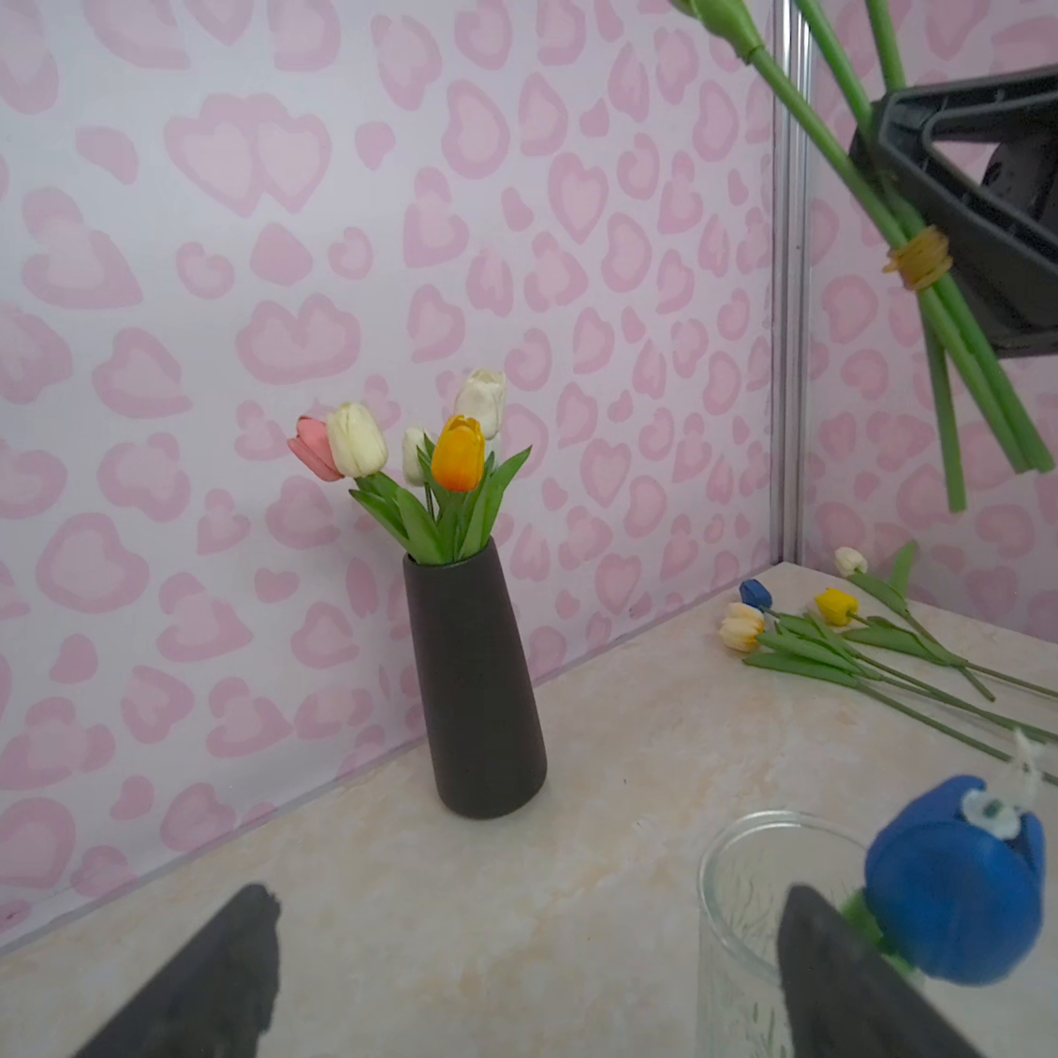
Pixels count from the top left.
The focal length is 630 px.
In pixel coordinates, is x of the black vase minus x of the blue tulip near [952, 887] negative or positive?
negative

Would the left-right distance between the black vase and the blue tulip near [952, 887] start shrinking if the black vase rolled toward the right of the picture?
yes

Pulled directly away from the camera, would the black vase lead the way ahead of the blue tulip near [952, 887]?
yes

